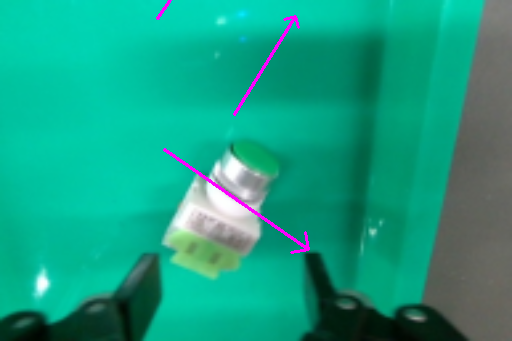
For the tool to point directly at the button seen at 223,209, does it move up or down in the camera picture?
up
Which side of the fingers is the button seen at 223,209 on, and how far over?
left by 0.004m
